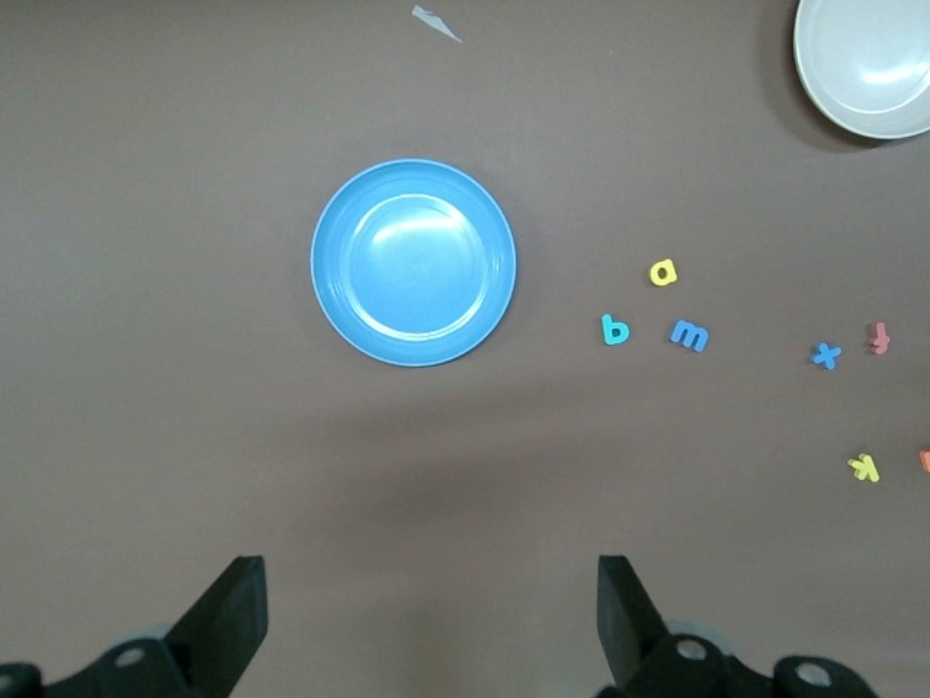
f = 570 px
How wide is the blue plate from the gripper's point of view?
Maybe 0.199 m.
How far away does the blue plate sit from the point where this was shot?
0.560 m from the camera.
